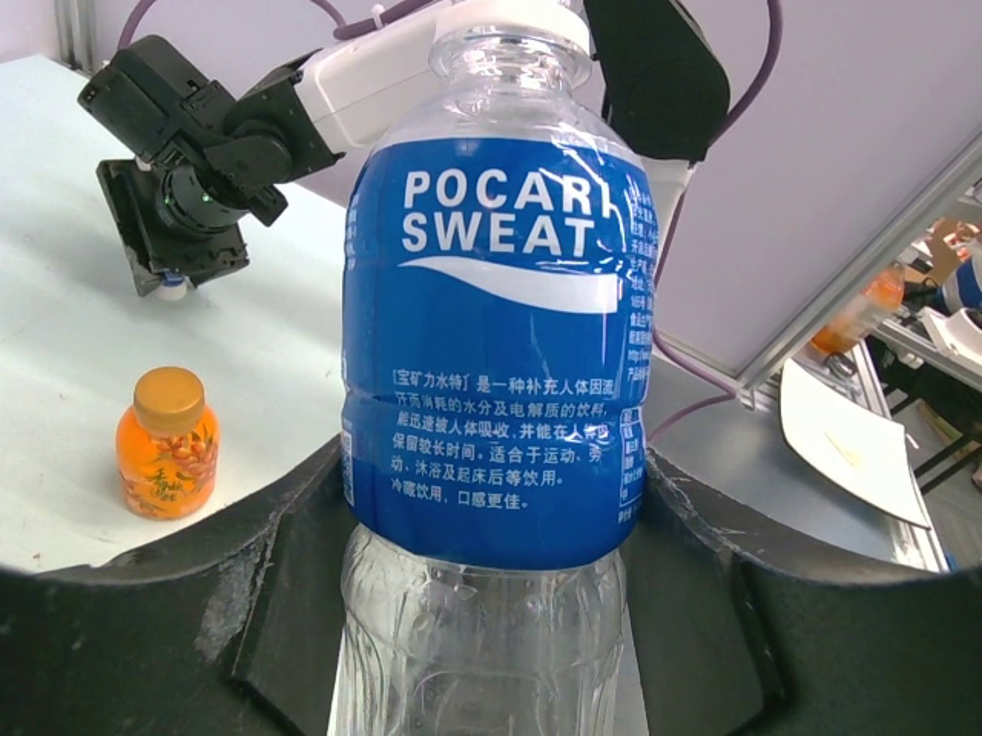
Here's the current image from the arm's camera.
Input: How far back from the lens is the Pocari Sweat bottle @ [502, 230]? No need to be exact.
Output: 9 centimetres
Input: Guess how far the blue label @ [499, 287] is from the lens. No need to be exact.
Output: 9 centimetres
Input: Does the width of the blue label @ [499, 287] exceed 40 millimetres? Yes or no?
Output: yes
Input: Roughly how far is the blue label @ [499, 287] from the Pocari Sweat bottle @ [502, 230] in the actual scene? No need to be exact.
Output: 1 centimetre
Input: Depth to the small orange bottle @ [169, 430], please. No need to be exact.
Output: 38 centimetres
